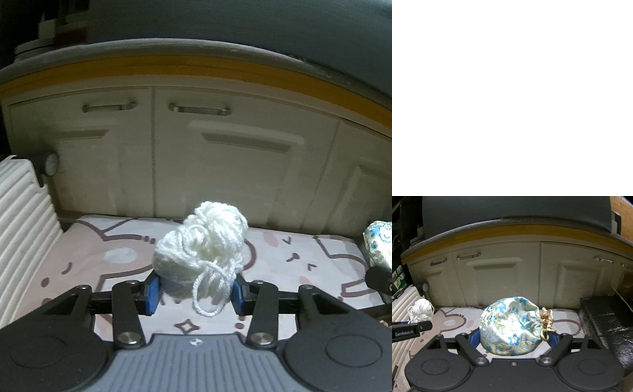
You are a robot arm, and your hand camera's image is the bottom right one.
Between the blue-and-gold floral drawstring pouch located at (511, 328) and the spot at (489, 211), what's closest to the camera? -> The blue-and-gold floral drawstring pouch located at (511, 328)
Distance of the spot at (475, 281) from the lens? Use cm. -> 44.7 cm
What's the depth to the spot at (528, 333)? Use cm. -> 10.9 cm
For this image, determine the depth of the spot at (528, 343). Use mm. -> 105 mm
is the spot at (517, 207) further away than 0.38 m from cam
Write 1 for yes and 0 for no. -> 0
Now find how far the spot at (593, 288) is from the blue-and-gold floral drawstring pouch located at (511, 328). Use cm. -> 45.9 cm
